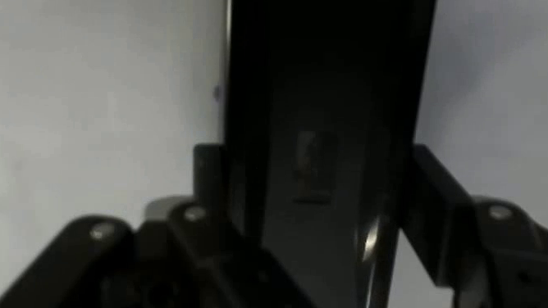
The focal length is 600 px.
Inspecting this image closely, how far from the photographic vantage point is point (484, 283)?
0.10m

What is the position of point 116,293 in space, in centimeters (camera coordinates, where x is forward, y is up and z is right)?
(11.3, -2.6, -3.0)

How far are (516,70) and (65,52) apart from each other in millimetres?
143

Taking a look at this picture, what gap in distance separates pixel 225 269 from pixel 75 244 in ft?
0.10

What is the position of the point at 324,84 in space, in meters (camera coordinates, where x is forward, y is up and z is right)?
(0.145, 0.017, 0.012)

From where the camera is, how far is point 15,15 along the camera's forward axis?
0.15 meters

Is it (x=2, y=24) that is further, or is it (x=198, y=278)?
(x=2, y=24)

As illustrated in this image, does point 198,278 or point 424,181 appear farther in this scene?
point 424,181

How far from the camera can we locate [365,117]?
15.0 cm

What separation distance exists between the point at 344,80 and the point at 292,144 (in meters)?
0.02

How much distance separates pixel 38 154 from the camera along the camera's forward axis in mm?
170

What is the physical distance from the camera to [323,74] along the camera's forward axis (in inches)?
5.68

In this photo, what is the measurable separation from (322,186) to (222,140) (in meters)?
0.03

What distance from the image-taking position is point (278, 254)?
0.540 feet

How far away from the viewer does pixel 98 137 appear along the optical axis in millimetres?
173

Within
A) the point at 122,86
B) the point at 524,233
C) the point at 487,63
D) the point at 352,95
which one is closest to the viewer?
the point at 524,233

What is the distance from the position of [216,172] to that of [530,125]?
0.12m

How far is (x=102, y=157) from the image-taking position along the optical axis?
177 mm

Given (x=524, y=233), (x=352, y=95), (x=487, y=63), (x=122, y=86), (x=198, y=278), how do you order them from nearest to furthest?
(x=198, y=278) < (x=524, y=233) < (x=352, y=95) < (x=122, y=86) < (x=487, y=63)

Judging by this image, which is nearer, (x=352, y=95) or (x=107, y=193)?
(x=352, y=95)

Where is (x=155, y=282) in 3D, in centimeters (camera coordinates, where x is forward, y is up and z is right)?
(11.8, -2.5, -2.3)

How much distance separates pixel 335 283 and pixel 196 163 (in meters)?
0.05

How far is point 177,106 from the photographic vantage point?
17.7cm
